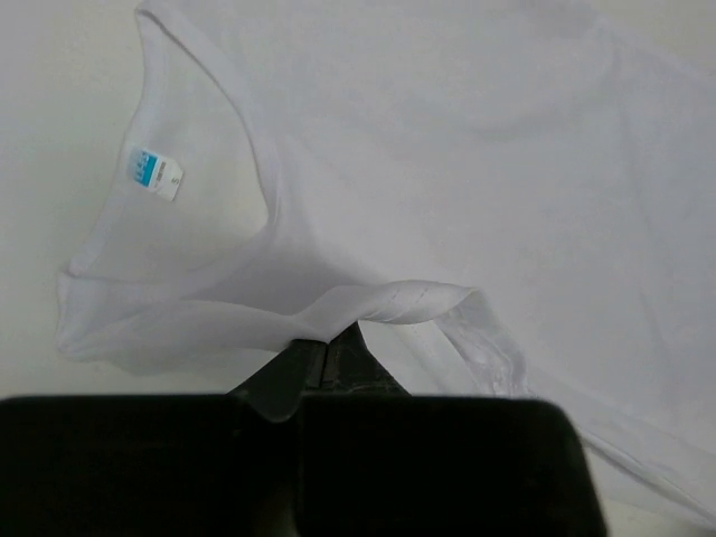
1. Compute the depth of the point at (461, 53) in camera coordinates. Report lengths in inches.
11.4 in
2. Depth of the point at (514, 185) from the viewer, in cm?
31.0 cm
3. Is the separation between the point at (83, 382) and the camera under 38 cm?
yes
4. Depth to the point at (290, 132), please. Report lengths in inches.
11.1 in
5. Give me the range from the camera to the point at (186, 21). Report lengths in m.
0.262 m
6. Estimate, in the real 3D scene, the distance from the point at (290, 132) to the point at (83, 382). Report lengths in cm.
21.3 cm
